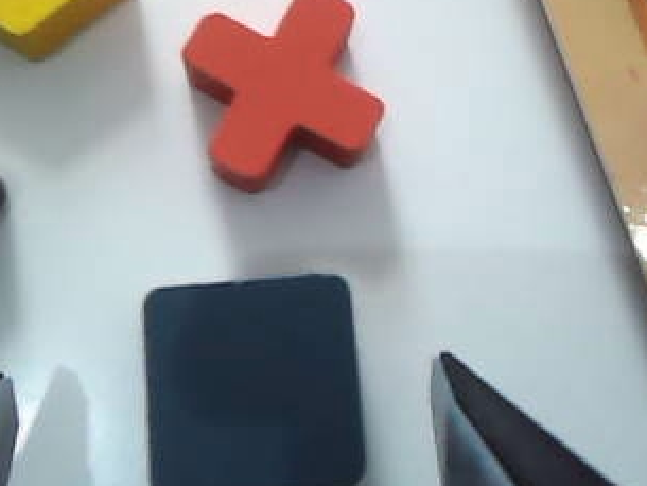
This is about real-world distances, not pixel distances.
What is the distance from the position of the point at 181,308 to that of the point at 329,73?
0.130 feet

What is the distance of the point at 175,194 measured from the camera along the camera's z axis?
0.15m

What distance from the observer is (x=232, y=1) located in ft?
0.50

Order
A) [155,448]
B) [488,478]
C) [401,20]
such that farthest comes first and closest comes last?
[401,20]
[155,448]
[488,478]

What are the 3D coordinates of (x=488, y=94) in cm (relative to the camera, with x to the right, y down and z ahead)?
(2.6, -2.3, 15.0)

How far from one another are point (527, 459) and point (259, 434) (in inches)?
1.85

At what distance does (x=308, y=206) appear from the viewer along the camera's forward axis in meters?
0.15

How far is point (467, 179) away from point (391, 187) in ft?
0.04

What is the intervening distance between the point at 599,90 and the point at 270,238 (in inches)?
2.11

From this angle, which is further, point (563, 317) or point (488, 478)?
point (563, 317)

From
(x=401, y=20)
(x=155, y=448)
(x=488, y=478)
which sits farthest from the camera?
(x=401, y=20)

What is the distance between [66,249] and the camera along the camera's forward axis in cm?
14.6

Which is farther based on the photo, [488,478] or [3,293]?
[3,293]

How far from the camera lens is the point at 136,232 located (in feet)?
0.48

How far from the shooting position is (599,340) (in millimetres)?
146

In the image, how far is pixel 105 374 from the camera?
0.474 feet

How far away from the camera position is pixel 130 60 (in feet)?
0.49

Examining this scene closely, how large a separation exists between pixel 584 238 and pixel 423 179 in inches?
1.01

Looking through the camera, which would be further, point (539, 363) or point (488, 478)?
point (539, 363)

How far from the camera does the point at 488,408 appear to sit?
0.336ft

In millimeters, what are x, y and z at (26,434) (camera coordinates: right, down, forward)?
(-44, 29, 143)

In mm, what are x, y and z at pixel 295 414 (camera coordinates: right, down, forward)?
(-4, 23, 129)

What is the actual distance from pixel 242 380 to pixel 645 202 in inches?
2.50
